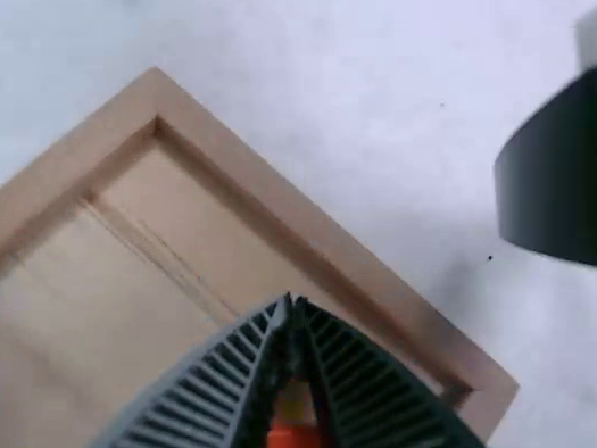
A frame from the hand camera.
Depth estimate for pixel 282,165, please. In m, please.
The z-distance from the camera to pixel 282,165 is 0.136 m.
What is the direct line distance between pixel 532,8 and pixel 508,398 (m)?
Straight-line distance, pixel 532,8 to pixel 508,398: 0.117 m.
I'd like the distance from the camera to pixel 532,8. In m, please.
The picture puts pixel 532,8 at a depth of 0.157 m.
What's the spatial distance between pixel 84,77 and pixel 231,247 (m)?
The vector from pixel 84,77 to pixel 231,247 has a length of 0.058 m.
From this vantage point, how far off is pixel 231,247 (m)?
Seen from the camera, pixel 231,247 lies at a depth of 0.131 m.
